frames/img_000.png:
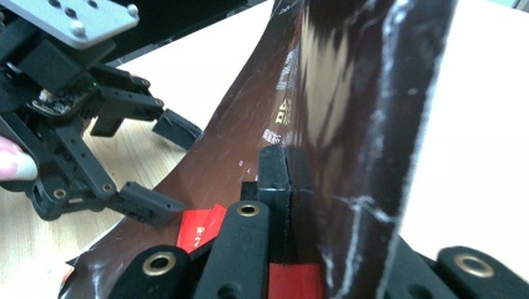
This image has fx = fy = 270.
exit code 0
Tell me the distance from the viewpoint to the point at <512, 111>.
23.5 cm.
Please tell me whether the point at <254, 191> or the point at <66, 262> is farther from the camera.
The point at <66, 262>.
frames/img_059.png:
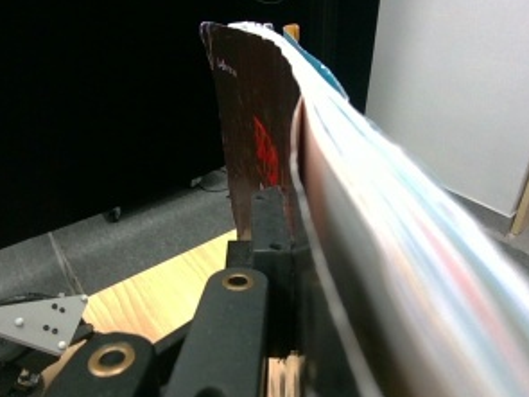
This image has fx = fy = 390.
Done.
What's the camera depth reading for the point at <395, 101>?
165.7 cm.
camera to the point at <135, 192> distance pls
156.5 cm.
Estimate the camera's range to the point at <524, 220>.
144.2 cm.
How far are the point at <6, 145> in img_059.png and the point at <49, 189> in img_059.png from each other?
21.0 cm.
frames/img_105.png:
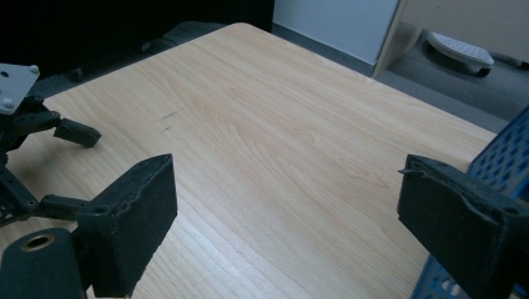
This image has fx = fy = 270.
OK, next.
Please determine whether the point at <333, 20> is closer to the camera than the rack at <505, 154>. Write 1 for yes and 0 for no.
0
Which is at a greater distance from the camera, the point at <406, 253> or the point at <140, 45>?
The point at <140, 45>.
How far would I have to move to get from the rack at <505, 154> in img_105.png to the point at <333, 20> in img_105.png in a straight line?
146.2 cm.
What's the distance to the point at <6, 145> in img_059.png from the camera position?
118.7 cm.
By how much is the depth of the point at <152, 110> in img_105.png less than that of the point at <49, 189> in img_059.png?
97.6 cm.
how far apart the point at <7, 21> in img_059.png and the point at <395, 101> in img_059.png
140.1 cm.
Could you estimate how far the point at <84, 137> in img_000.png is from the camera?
27.5 cm.
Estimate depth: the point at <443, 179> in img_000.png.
20.2 cm.
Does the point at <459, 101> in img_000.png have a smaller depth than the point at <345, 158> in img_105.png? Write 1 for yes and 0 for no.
1
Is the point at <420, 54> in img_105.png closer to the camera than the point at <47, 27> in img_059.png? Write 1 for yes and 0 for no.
0
